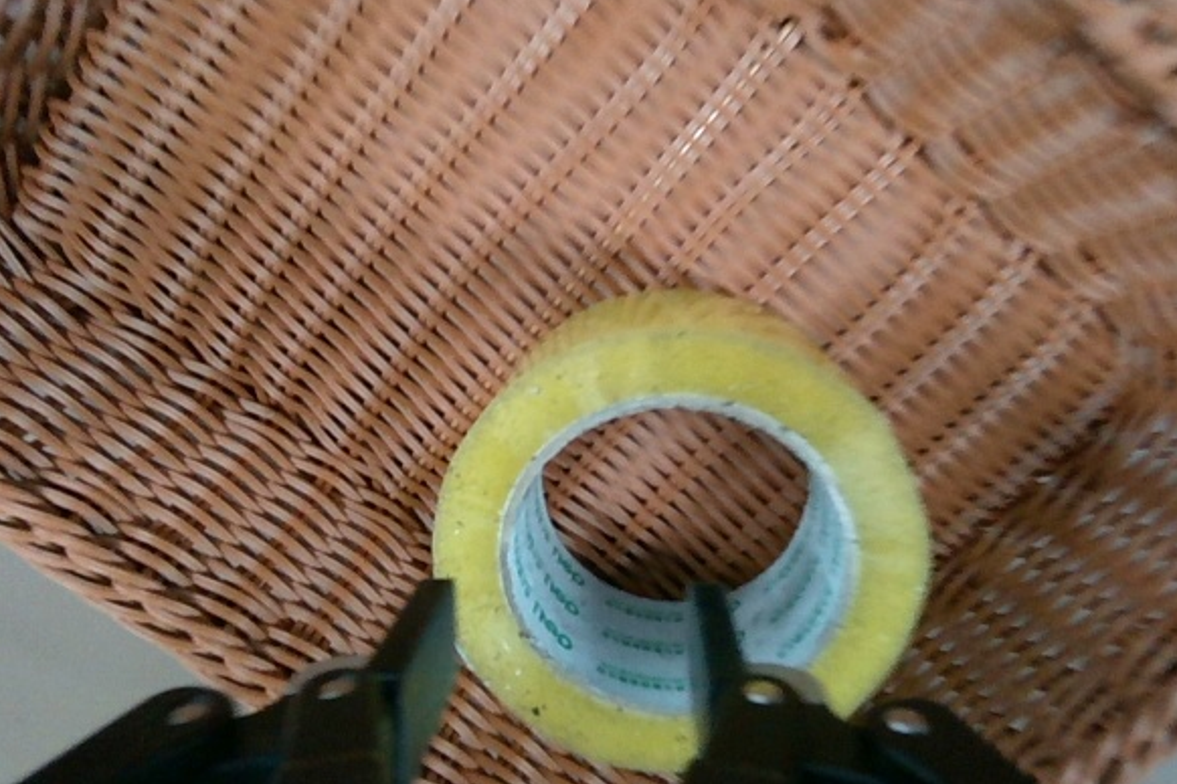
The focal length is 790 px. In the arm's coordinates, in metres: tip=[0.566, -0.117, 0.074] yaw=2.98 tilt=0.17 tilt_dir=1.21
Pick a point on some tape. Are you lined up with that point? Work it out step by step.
Tape: at (672, 336)
Going straight down, the gripper lands at: (592, 501)
Offset right in the image ≈ 0.023 m
Offset up in the image ≈ 0.063 m
Image right, in the arm's axes = (cos(yaw), sin(yaw)) = (cos(2.98), sin(2.98)) = (-0.987, 0.161)
Image up, in the arm's axes = (-sin(yaw), cos(yaw)) = (-0.161, -0.987)
Move = offset right × image right + offset up × image up = 0.023 × (-0.987, 0.161) + 0.063 × (-0.161, -0.987) = (-0.033, -0.058) m
Target = tip + move = (0.566, -0.117) + (-0.033, -0.058) = (0.533, -0.175) m
Length of the move = √((-0.033)² + (-0.058)²) = 0.067 m
Lined up (within 0.02 m)? 0.067 ≥ 0.02, so no
